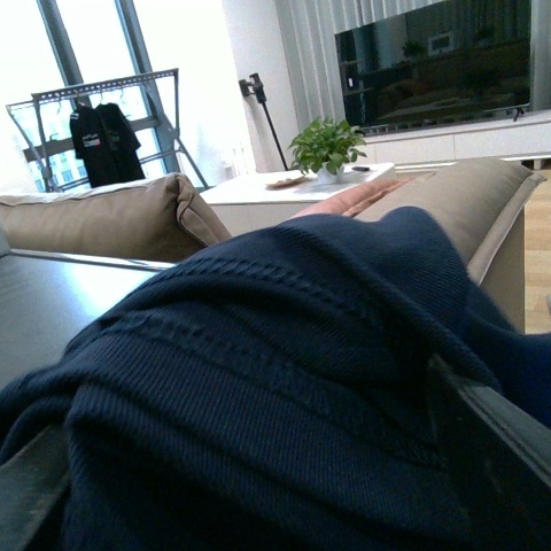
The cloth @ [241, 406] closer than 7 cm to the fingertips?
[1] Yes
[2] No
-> 1
